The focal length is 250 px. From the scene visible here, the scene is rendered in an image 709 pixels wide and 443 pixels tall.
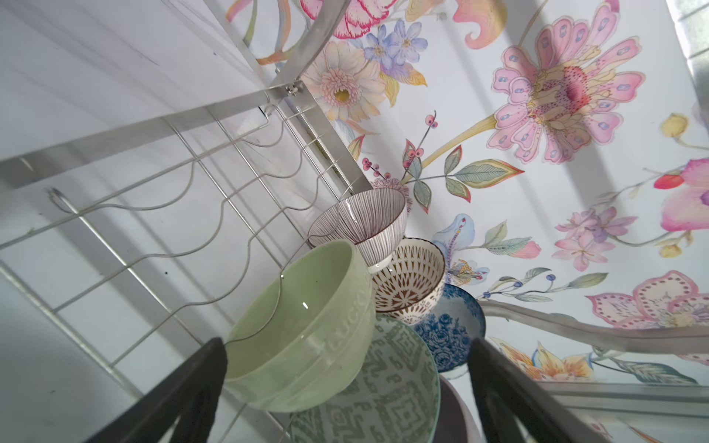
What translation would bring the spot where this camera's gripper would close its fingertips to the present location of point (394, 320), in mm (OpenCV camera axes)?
(46, 44, 131)

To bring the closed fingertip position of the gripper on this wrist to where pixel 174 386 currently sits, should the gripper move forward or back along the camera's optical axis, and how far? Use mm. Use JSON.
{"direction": "back", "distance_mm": 26}

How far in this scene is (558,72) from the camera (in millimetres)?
279

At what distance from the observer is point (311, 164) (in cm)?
36.4

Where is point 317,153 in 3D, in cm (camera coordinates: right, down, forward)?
(-4.0, -7.5, 35.2)

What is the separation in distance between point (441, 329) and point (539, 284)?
0.710 ft

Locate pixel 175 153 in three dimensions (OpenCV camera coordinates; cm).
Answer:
(-16.3, -5.1, 23.8)

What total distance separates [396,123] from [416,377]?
306 millimetres

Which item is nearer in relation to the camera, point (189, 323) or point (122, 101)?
point (189, 323)

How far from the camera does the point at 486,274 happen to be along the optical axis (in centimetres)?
44.5

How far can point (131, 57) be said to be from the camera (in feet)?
0.79

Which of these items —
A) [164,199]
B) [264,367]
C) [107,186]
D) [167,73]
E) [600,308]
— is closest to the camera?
[264,367]

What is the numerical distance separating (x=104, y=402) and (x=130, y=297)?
5.9 centimetres

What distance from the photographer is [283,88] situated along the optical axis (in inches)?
11.68

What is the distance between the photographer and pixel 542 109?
0.986 feet

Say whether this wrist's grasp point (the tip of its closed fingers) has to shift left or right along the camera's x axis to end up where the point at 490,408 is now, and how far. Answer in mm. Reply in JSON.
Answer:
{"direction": "right", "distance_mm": 49}

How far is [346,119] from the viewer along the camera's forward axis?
0.40 meters

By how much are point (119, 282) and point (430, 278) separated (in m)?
0.29

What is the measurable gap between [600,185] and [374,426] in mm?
375

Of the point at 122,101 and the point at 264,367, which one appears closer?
the point at 264,367

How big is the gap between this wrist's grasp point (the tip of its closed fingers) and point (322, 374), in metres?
0.05

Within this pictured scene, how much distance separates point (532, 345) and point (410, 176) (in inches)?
15.45

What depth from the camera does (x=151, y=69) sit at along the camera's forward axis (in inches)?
9.84

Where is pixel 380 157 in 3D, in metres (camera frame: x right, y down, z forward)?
(0.058, -0.082, 0.409)

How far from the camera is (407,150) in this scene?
389mm

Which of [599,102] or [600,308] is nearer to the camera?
[599,102]

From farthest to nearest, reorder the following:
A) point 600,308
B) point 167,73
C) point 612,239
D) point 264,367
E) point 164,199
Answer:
point 600,308 → point 612,239 → point 167,73 → point 164,199 → point 264,367
